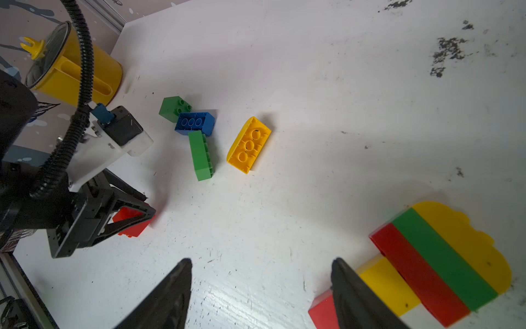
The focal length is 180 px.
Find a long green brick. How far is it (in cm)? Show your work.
Location: (475, 292)
Opposite edges: (433, 270), (453, 250)
Apparent size = sqrt((453 - 433)^2 + (270 - 250)^2) = 28 px
Physical size: about 1.9 cm
Depth = focal length * physical size / apparent size = 180 * 1.9 / 28 = 12.2 cm
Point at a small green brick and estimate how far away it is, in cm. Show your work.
Location: (174, 105)
Opposite edges: (167, 119), (181, 98)
Apparent size = sqrt((181 - 167)^2 + (119 - 98)^2) = 25 px
Physical size: about 4.4 cm
Depth = focal length * physical size / apparent size = 180 * 4.4 / 25 = 31.7 cm
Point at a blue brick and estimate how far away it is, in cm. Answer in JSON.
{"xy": [192, 121], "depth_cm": 31.2}
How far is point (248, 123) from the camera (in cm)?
23.5
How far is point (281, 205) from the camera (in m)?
0.22
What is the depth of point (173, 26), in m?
0.47
